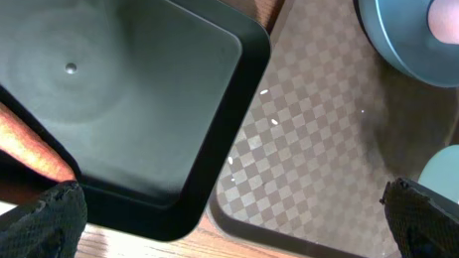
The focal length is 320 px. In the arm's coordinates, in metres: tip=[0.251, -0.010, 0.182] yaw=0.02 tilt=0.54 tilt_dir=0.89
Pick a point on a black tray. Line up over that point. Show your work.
Black tray: pixel (121, 61)
Going straight down, the gripper lands at: (150, 110)
Error right in the picture: about -0.023 m
Error up in the picture: about 0.041 m
Picture right, in the arm's axes = (cos(yaw), sin(yaw)) = (cos(0.02), sin(0.02)) = (1.000, 0.020)
Picture up, in the arm's axes = (-sin(yaw), cos(yaw)) = (-0.020, 1.000)
Move = error right * picture right + error up * picture up = -0.023 * (1.000, 0.020) + 0.041 * (-0.020, 1.000) = (-0.024, 0.041) m
Goal = tip + move = (0.251, -0.010) + (-0.024, 0.041) = (0.227, 0.031) m
Length of the move = sqrt((-0.024)^2 + 0.041^2) = 0.048 m
Lined up already (within 0.02 m)? 0.048 >= 0.02, so no
